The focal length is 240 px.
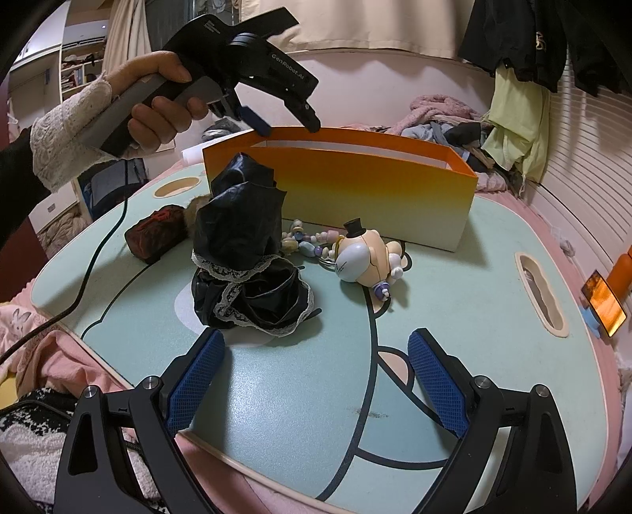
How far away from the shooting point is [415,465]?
76 mm

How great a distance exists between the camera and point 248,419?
0.10 metres

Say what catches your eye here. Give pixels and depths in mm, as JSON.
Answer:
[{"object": "mint tabletop", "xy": [455, 276], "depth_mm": 168}]

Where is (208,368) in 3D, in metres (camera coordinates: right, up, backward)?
(-0.051, -0.047, -0.097)

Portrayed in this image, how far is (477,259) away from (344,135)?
208 millimetres

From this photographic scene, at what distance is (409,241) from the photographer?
200 millimetres

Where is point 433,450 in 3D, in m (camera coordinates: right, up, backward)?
(0.055, -0.087, -0.080)

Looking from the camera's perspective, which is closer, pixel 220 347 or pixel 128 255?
pixel 220 347

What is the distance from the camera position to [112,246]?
7.74 inches

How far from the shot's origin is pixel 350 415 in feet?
0.33

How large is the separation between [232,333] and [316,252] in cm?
8.4

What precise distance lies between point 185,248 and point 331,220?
0.13 meters

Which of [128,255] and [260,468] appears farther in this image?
[128,255]

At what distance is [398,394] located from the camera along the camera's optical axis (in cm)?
10.8

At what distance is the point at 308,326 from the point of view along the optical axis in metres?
0.14

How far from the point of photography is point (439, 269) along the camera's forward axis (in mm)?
175

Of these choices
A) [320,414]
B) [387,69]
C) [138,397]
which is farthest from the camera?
[387,69]

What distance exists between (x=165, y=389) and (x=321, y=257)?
0.444 ft
